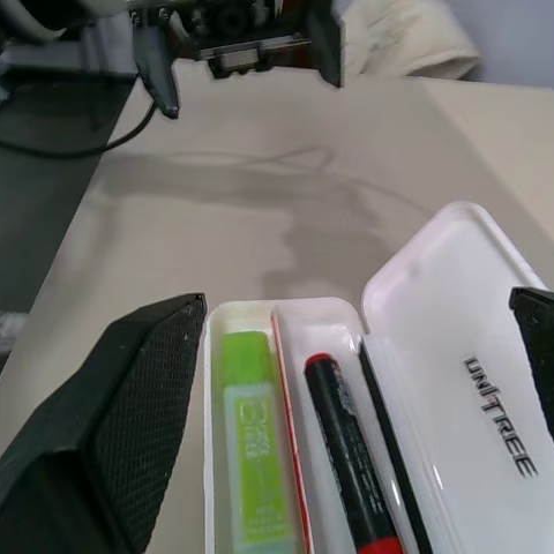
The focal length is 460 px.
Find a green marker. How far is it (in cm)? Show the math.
Pixel: (259, 462)
Opposite edges: (227, 445), (284, 441)
Size in the image = √((284 - 227)² + (445 - 441)²) = 57 px
True size ≈ 2.5 cm
Distance from the camera = focal length · true size / size in the image = 460 · 2.5 / 57 = 20.2 cm
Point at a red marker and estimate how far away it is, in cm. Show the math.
Pixel: (367, 514)
Opposite edges: (331, 463), (367, 451)
Size in the image = √((367 - 331)² + (463 - 451)²) = 38 px
True size ≈ 1.7 cm
Distance from the camera = focal length · true size / size in the image = 460 · 1.7 / 38 = 20.6 cm
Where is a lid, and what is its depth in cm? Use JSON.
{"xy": [436, 372], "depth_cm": 21.7}
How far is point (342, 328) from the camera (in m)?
0.273
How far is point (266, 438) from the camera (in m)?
0.204
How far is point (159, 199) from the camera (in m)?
0.355
